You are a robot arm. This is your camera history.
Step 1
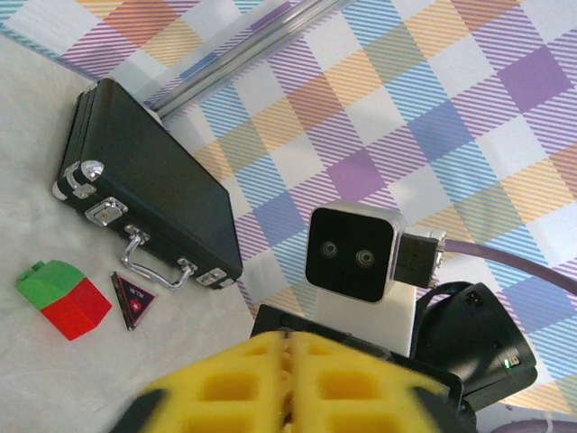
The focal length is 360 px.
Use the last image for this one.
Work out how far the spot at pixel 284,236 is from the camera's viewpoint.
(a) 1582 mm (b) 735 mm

b

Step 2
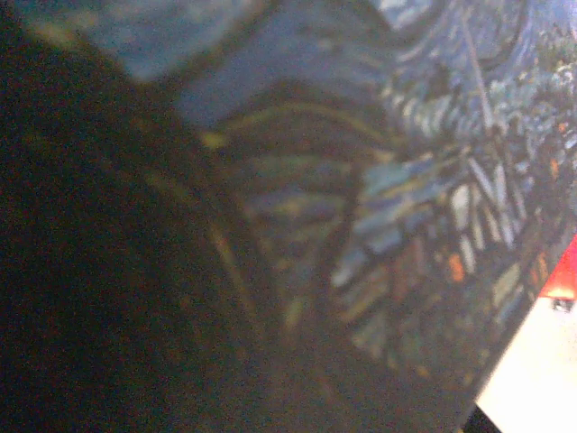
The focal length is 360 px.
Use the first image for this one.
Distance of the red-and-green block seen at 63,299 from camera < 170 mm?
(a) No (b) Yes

a

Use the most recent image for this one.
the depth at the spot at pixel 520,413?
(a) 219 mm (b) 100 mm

a

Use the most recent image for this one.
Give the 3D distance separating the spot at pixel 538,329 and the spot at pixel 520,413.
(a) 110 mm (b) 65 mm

b

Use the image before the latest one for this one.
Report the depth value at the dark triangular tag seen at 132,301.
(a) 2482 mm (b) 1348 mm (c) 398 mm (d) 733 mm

c

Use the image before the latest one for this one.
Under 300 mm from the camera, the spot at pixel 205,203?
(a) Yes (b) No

b

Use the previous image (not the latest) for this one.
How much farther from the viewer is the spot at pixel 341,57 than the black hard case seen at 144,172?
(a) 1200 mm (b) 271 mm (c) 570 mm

b

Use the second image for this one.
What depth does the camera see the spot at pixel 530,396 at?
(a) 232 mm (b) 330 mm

a

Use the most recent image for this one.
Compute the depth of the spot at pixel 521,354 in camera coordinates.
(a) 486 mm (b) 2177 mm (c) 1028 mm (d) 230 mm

d

